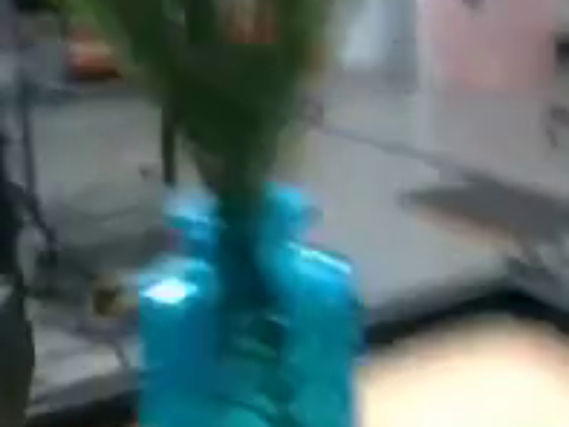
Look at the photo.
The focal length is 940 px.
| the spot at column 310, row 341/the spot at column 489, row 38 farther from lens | the spot at column 489, row 38 |
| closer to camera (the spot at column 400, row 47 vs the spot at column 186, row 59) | the spot at column 186, row 59 |
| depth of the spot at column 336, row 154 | 4.17 m |
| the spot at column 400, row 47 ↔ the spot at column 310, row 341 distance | 4.90 m |
